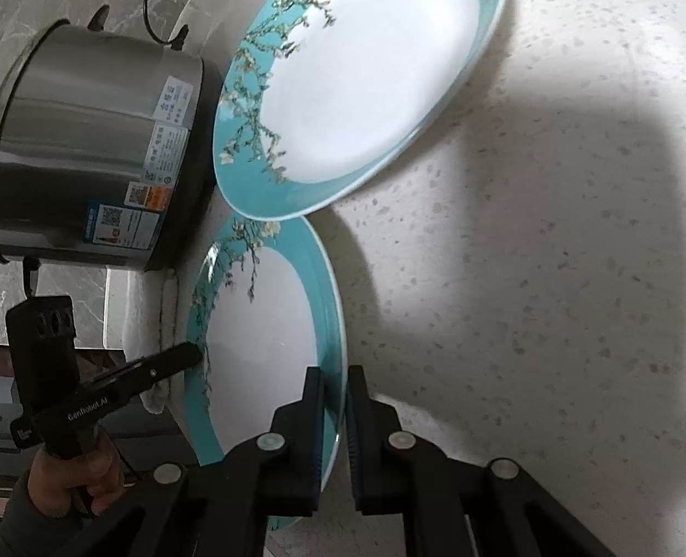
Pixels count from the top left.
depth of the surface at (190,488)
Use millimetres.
approximately 60 millimetres
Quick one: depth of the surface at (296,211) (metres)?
approximately 0.130 metres
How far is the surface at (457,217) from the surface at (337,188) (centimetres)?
approximately 4.4 centimetres
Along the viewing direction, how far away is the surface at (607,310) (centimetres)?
approximately 7.2 centimetres
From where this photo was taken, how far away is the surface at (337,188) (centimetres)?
approximately 11.9 centimetres
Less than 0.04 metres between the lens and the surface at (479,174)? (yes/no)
no
